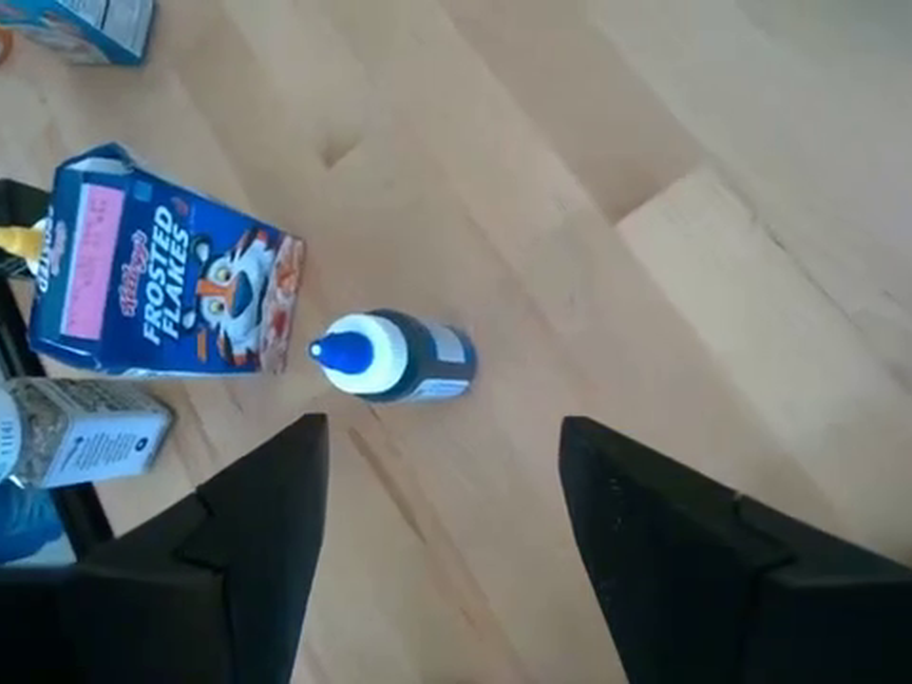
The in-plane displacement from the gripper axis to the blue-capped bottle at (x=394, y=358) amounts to 1.0 centimetres to the left and 2.3 centimetres down.
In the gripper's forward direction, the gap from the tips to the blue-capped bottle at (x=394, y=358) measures 9.5 centimetres.
